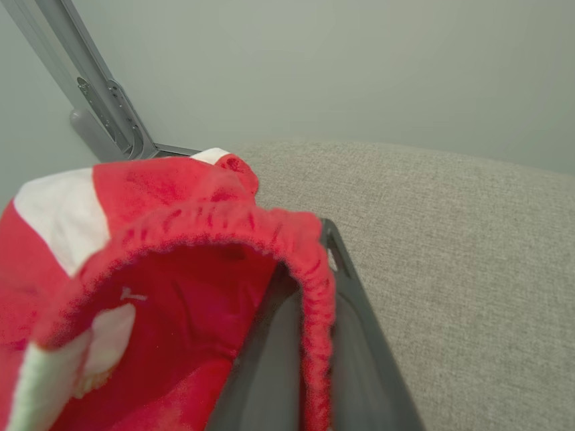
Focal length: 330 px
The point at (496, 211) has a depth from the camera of 0.179 m.
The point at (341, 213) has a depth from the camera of 0.199 m.
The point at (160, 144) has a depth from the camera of 0.813 m.
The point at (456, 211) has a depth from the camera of 0.184 m.
